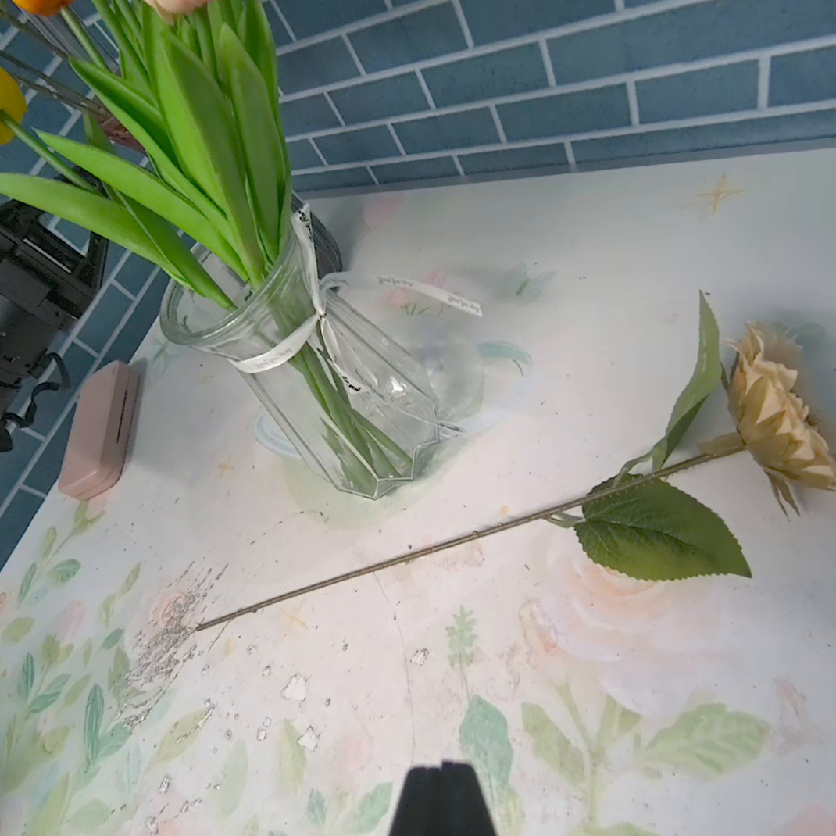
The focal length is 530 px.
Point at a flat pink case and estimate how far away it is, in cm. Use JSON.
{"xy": [98, 429], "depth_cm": 59.7}
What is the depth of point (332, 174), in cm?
63.3
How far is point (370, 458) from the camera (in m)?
0.37
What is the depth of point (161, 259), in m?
0.29
